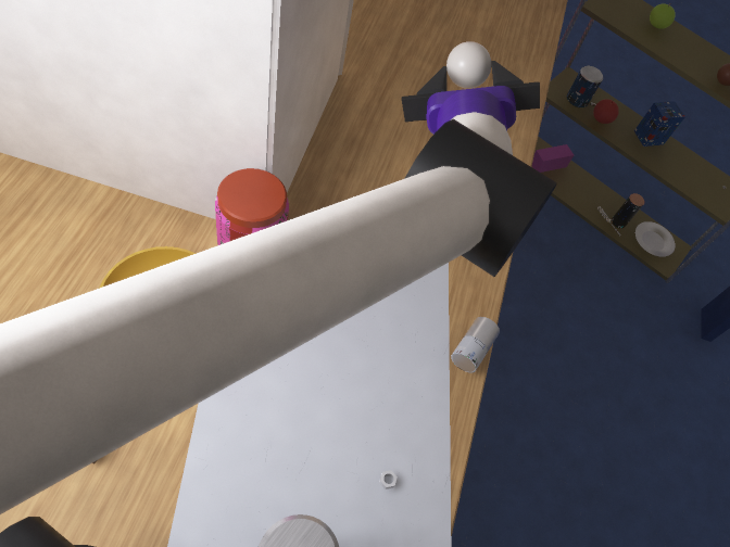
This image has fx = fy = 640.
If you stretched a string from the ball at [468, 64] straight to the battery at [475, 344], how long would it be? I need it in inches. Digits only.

12.2

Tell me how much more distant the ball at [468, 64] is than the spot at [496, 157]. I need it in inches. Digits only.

6.6

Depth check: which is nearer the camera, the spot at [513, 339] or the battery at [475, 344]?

battery at [475, 344]

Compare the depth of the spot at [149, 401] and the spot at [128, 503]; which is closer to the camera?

spot at [149, 401]

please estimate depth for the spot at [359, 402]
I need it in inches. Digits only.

27.7

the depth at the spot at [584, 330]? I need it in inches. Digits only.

75.9

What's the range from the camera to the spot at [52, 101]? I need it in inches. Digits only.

27.6

